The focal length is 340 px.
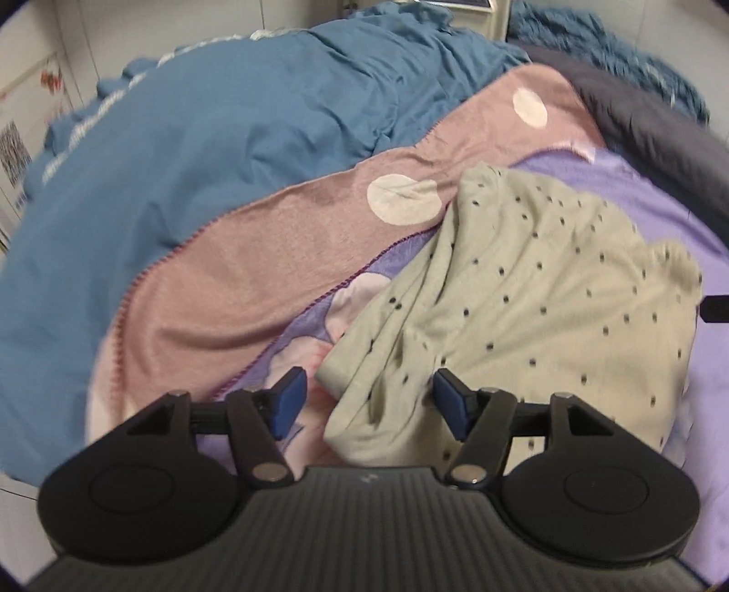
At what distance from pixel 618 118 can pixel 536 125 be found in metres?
0.611

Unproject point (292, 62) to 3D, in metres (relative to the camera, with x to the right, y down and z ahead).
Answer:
(-0.101, -0.310, 0.369)

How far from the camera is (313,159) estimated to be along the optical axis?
0.280 m

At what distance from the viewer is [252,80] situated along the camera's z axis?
0.894ft

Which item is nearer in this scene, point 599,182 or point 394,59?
point 599,182

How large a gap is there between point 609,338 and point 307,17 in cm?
118.1

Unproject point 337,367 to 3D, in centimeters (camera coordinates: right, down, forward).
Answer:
(-1.5, 3.6, 16.2)

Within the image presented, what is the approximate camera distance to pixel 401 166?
0.322 metres

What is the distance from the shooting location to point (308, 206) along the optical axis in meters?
0.257

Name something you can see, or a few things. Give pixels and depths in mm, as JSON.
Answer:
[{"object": "purple floral bedsheet", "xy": [646, 205], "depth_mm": 337}, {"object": "blue duvet", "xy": [182, 159], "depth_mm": 205}]

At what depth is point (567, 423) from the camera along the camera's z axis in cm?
7.3

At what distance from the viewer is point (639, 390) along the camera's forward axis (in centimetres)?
15.1

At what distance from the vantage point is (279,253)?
0.750 ft

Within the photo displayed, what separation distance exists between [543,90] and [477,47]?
0.129 metres

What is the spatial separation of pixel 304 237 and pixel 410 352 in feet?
0.410

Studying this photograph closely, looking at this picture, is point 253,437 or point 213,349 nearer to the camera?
point 253,437

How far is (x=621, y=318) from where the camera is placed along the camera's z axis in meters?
0.172

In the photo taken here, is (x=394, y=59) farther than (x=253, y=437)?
Yes
